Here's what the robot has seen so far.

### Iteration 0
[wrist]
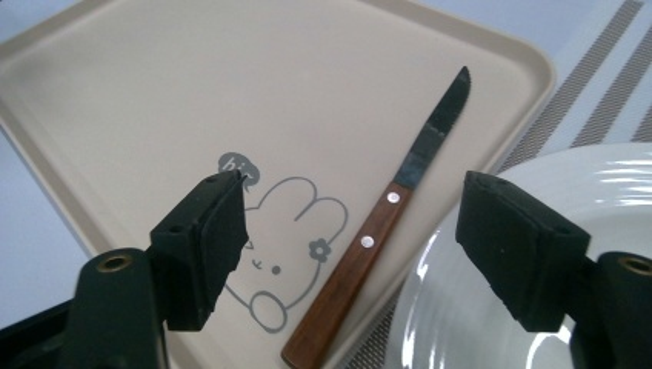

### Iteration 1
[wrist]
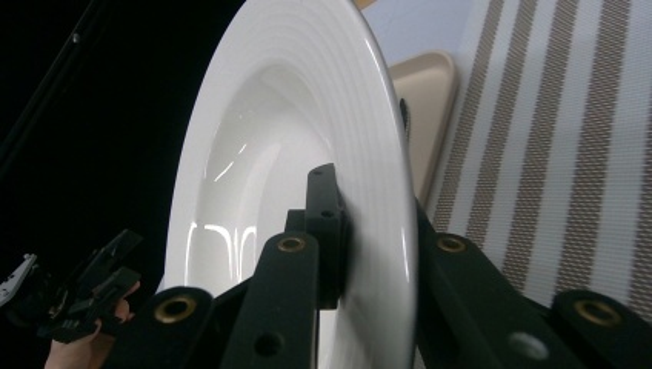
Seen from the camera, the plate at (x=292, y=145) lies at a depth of 0.164 m.
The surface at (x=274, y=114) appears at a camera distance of 0.170 m.
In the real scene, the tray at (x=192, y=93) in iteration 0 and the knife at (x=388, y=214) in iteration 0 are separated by 0.168 m, point to point.
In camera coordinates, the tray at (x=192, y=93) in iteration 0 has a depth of 0.240 m.
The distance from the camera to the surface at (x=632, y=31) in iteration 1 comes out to 0.152 m.
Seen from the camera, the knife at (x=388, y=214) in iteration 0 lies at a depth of 0.161 m.
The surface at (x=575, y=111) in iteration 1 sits 0.157 m from the camera.
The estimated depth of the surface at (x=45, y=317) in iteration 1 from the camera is 0.362 m.
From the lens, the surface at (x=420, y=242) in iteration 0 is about 0.158 m away.
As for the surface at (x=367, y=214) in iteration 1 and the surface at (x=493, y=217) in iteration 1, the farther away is the surface at (x=493, y=217) in iteration 1.
